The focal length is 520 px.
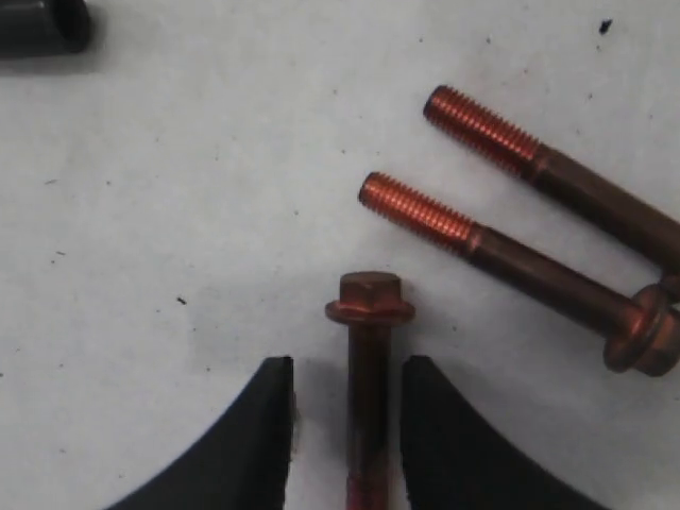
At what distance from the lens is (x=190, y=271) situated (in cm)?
13.0

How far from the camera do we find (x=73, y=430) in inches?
5.28

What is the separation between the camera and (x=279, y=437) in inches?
3.71

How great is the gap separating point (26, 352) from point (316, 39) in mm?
108

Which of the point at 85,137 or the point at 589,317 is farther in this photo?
the point at 85,137

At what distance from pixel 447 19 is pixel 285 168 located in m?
0.052

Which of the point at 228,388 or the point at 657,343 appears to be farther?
the point at 228,388

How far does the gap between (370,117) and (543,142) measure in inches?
1.55

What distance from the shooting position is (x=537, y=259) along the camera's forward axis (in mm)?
111

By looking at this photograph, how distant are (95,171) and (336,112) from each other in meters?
0.063

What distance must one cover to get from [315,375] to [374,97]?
6.8 centimetres

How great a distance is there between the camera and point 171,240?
131 millimetres

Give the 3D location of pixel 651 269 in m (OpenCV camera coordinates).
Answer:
(0.066, 0.009, 0.116)

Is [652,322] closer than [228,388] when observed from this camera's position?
Yes

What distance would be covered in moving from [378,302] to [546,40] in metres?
0.070

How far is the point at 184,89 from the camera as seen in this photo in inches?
5.11

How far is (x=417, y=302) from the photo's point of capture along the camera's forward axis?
12.3 centimetres

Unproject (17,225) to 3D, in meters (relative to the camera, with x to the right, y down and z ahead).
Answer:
(-0.087, -0.001, 0.136)

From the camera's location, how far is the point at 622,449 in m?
0.118

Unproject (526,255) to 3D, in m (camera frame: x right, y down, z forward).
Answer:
(0.037, 0.005, 0.112)

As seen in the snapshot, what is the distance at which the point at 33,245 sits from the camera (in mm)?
135
